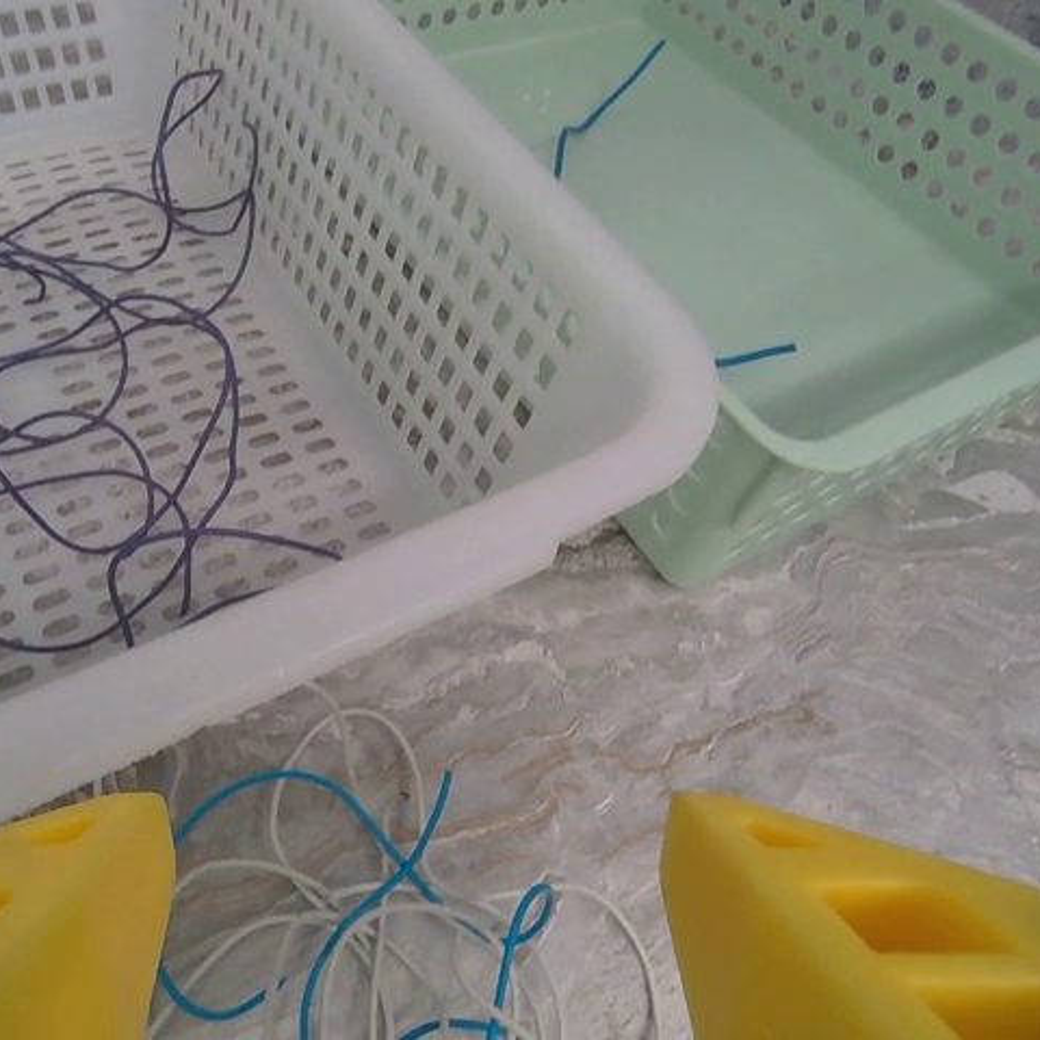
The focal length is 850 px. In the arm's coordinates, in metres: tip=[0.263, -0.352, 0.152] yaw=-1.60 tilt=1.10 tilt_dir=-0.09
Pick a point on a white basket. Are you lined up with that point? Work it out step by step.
White basket: pixel (245, 653)
Spot straight below the gripper: (353, 1008)
Error right in the image ≈ -0.024 m
Error up in the image ≈ 0.034 m
Image right, in the arm's axes = (cos(yaw), sin(yaw)) = (cos(-1.60), sin(-1.60)) = (-0.029, -1.000)
Image up, in the arm's axes = (-sin(yaw), cos(yaw)) = (1.000, -0.029)
Move = error right * image right + error up * image up = -0.024 * (-0.029, -1.000) + 0.034 * (1.000, -0.029) = (0.035, 0.023) m
Target = tip + move = (0.263, -0.352) + (0.035, 0.023) = (0.298, -0.329) m
Distance to move = sqrt(0.035^2 + 0.023^2) = 0.042 m
Lined up (within 0.02 m)? 0.042 >= 0.02, so no
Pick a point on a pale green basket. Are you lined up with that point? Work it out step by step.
Pale green basket: pixel (872, 423)
Spot straight below the gripper: (353, 1008)
Error right in the image ≈ 0.117 m
Error up in the image ≈ 0.115 m
Image right, in the arm's axes = (cos(yaw), sin(yaw)) = (cos(-1.60), sin(-1.60)) = (-0.029, -1.000)
Image up, in the arm's axes = (-sin(yaw), cos(yaw)) = (1.000, -0.029)
Move = error right * image right + error up * image up = 0.117 * (-0.029, -1.000) + 0.115 * (1.000, -0.029) = (0.112, -0.120) m
Target = tip + move = (0.263, -0.352) + (0.112, -0.120) = (0.375, -0.472) m
Distance to move = sqrt(0.112^2 + (-0.120)^2) = 0.164 m
Lined up (within 0.02 m)? 0.164 >= 0.02, so no
